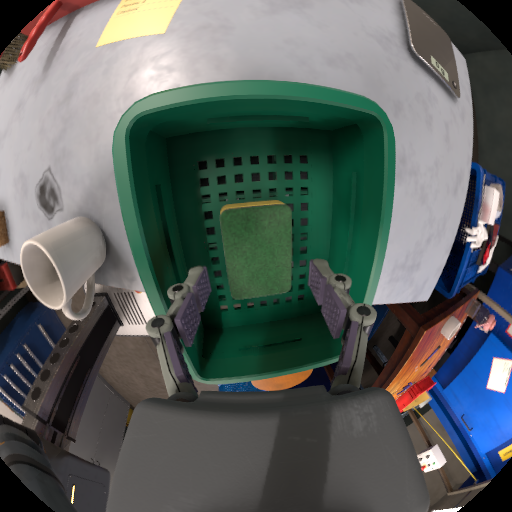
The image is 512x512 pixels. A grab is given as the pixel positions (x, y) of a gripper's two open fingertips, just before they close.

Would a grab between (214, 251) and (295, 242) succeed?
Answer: Yes

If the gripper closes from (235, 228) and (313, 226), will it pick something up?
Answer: No

